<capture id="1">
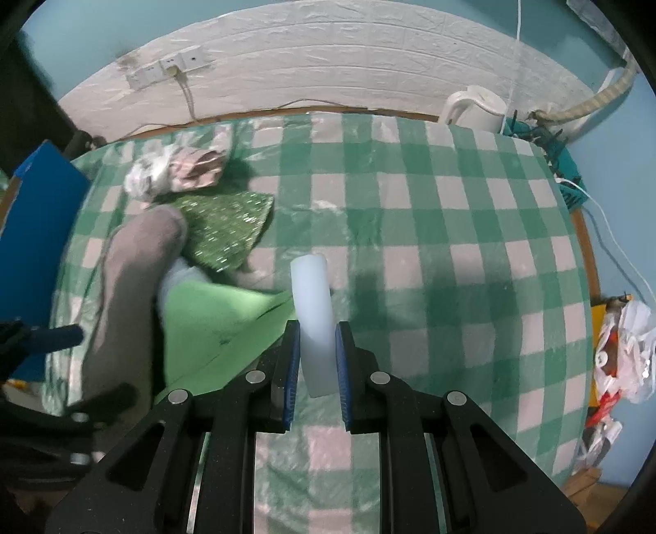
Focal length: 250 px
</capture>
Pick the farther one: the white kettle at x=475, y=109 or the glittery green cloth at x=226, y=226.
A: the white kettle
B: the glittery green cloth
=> A
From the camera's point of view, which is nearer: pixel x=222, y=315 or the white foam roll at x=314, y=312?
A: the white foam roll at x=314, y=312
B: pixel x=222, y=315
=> A
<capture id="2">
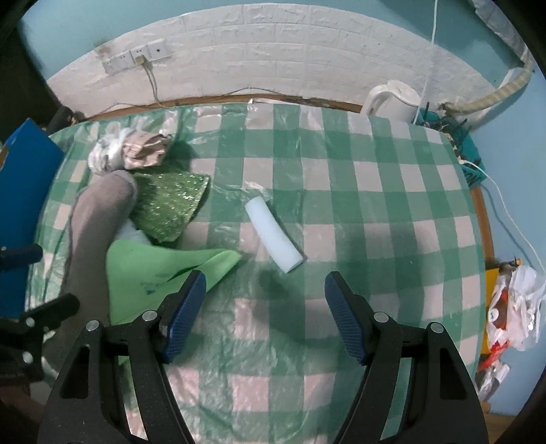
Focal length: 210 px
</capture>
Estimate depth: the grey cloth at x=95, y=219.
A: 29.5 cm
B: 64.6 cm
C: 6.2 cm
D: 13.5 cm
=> D
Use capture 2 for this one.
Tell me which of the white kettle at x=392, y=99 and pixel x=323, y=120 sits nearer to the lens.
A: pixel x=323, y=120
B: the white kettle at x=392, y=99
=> A
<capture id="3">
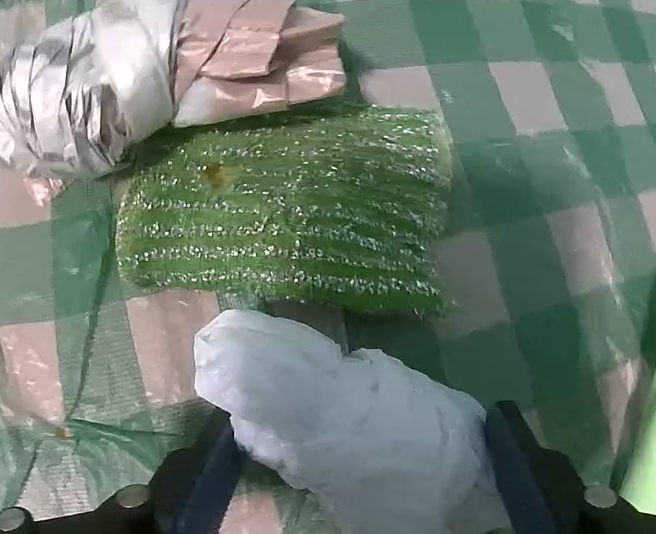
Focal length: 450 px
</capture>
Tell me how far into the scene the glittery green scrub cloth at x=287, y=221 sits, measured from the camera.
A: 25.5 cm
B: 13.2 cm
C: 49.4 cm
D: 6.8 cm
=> B
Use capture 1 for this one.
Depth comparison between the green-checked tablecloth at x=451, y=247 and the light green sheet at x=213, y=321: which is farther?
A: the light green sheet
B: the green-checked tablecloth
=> B
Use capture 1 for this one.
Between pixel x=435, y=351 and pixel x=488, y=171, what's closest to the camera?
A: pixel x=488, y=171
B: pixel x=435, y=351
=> B
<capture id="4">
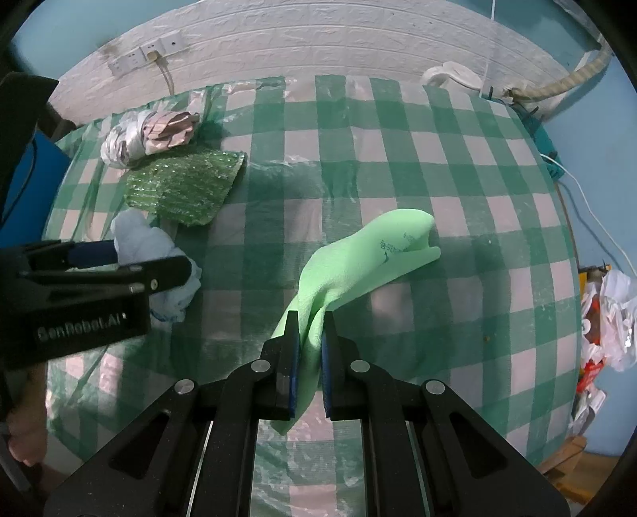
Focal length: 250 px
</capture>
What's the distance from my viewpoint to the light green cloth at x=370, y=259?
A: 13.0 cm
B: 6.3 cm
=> A
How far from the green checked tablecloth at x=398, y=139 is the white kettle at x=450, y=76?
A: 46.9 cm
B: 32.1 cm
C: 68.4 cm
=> A
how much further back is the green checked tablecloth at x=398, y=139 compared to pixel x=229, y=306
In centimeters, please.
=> 2.8 cm
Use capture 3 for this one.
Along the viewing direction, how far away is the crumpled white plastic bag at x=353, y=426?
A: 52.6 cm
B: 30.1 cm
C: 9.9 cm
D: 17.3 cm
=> C
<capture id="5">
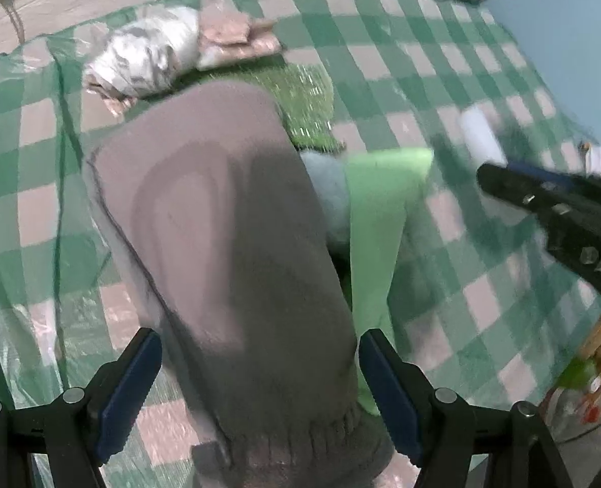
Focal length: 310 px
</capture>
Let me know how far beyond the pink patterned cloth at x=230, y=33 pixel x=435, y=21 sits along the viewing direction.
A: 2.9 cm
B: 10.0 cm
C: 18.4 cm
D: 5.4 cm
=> B
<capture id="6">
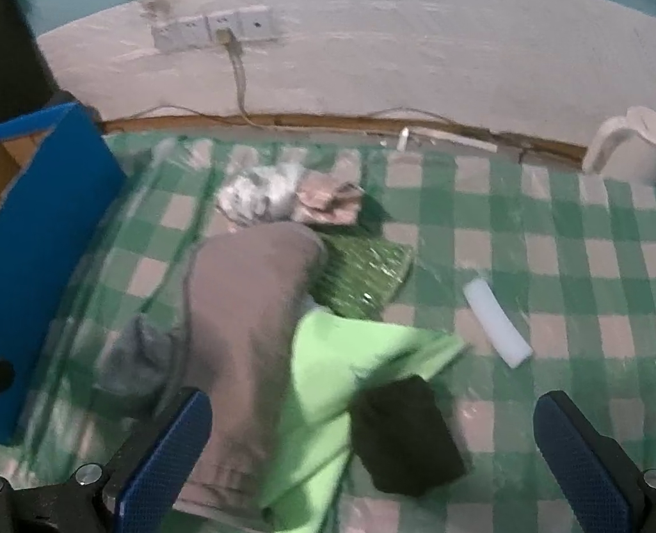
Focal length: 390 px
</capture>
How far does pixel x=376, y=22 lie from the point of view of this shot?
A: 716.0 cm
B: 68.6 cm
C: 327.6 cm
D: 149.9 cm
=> B
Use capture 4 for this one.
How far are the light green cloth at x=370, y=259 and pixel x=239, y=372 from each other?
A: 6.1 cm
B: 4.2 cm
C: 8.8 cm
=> C
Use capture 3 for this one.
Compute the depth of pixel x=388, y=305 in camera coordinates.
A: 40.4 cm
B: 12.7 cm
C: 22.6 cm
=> B
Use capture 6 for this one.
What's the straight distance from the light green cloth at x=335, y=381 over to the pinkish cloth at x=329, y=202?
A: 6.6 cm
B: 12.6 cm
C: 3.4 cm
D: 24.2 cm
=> B
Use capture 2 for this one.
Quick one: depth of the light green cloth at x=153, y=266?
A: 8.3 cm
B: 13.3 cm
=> B
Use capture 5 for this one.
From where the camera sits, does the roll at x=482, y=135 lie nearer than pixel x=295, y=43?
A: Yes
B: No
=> A
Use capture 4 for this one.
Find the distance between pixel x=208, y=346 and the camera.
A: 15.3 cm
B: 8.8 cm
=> A
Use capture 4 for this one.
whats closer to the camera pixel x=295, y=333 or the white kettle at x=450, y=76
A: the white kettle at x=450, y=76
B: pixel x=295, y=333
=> B
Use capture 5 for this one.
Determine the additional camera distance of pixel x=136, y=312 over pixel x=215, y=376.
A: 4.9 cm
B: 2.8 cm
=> B
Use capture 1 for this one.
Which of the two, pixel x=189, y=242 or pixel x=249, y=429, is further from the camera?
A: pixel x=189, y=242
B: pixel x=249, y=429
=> A
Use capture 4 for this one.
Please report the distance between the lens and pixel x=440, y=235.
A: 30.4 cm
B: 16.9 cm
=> B
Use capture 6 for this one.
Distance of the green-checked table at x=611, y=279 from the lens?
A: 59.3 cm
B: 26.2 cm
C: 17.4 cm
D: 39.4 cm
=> B
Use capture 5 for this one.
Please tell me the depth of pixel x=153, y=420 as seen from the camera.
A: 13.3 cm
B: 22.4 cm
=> A
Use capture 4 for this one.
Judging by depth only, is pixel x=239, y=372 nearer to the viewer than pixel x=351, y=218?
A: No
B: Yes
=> B
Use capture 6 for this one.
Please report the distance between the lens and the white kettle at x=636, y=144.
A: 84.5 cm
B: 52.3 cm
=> B
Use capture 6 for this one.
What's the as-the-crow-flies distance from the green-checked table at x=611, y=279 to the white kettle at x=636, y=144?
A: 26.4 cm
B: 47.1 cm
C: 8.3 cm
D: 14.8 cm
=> B
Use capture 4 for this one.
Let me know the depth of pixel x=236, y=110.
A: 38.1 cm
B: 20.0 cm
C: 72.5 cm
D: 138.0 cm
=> B
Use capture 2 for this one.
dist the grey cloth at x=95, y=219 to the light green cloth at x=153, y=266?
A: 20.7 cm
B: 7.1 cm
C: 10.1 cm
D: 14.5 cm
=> B
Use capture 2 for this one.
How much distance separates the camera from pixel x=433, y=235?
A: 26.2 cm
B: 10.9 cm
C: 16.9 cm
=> C
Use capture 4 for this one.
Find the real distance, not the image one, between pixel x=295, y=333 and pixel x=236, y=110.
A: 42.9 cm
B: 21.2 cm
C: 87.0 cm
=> B
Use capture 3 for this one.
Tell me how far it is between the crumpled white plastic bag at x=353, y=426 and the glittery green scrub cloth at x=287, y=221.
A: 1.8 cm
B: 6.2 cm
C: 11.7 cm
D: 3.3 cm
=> B
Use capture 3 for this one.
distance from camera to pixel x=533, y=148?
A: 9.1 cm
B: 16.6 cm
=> B
